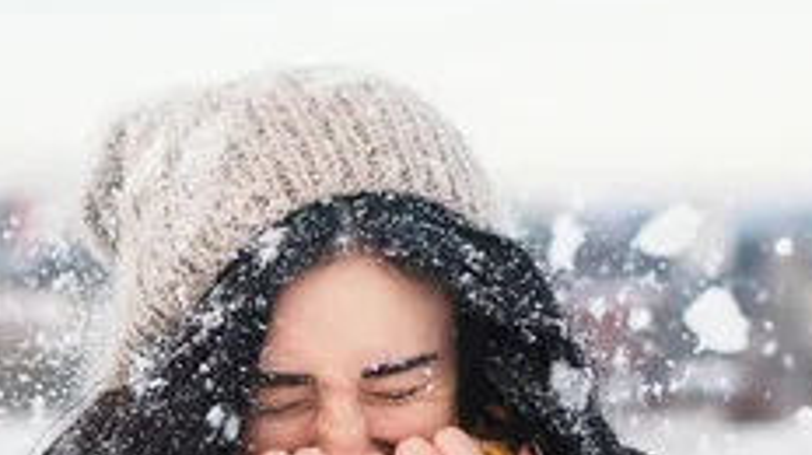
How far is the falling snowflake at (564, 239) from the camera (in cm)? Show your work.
Edge pixels: (571, 213), (563, 272)
Real size: about 13.4 cm
Apparent size = sqrt((571 - 563)^2 + (272 - 213)^2) = 60 px
Focal length: about 1840 px
Distance from the camera = focal length * real size / apparent size = 1840 * 13.4 / 60 = 410.9 cm
